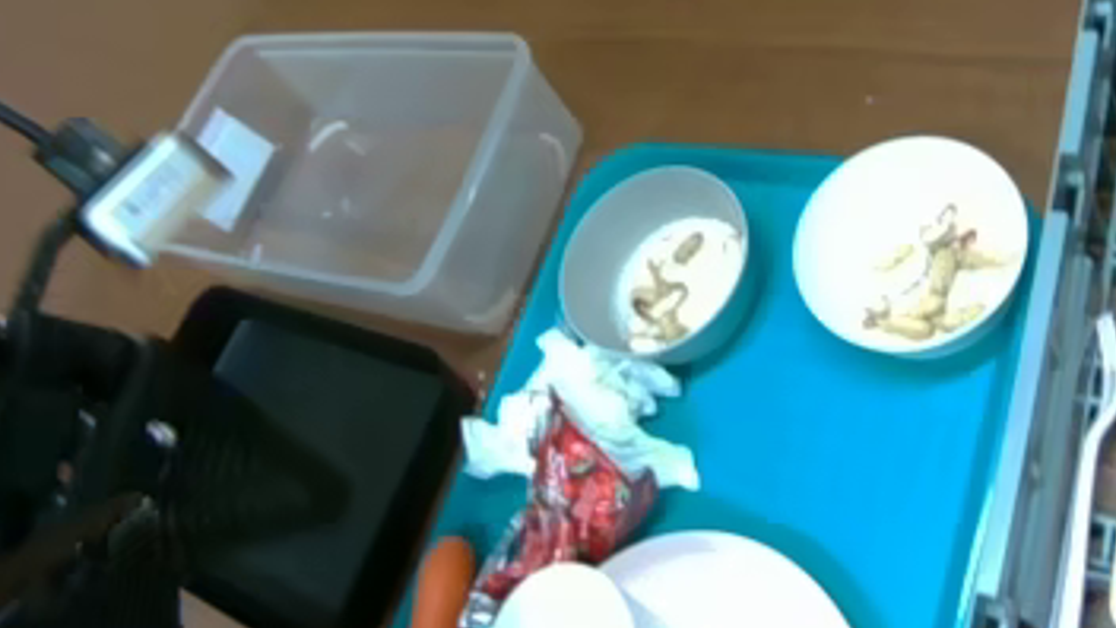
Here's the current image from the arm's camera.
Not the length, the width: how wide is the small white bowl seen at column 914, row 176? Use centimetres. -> approx. 11.3 cm
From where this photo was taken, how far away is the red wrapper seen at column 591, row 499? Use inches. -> approx. 20.5 in
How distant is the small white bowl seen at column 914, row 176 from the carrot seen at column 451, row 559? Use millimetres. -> approx. 336 mm
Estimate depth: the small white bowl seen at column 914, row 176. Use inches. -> approx. 22.1 in
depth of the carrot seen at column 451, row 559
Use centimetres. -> approx. 57.9 cm
